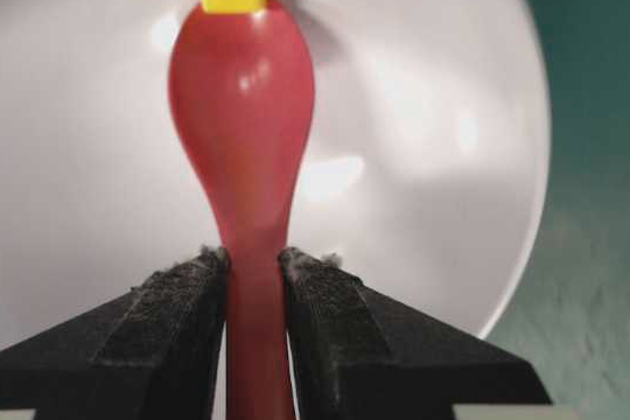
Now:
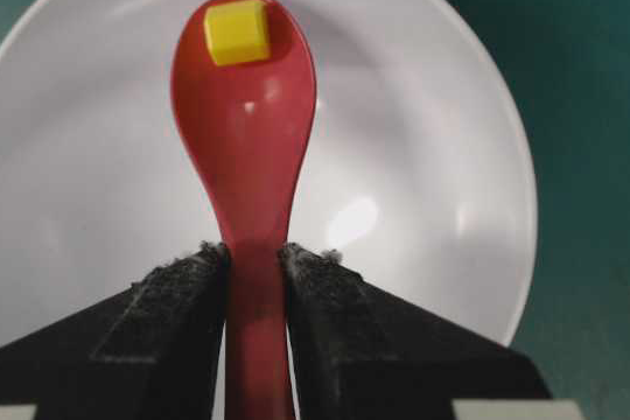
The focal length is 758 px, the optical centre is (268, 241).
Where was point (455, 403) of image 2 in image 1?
on the gripper
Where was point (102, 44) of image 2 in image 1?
out of view
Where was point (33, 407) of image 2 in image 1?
on the gripper
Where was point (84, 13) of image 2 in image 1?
out of view
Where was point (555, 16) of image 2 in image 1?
out of view
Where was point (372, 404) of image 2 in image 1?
on the gripper
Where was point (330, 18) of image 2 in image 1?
out of view
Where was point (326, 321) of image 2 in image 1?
on the gripper
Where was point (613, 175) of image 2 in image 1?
out of view
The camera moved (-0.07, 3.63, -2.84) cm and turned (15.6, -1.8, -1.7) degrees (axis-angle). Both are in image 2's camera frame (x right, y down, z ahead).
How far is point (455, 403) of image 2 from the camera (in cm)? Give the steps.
Match in image 1: it moves with the camera, so can't triangulate
Depth ≈ 7.8 cm
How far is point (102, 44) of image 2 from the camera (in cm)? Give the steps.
Match in image 1: out of view, so can't triangulate
Depth ≈ 24.0 cm
